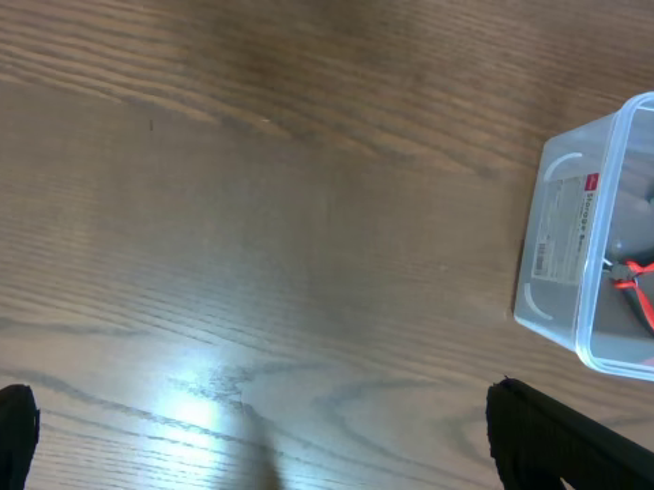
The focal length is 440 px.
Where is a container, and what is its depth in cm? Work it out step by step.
Pixel: (617, 161)
Edge pixels: (612, 115), (612, 373)
Apparent size = 373 - 115 = 258 px
Physical size ≈ 17.2 cm
Depth = focal length * physical size / apparent size = 440 * 17.2 / 258 = 29.3 cm
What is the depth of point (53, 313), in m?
0.36
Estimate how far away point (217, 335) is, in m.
0.37
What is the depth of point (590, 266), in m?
0.29
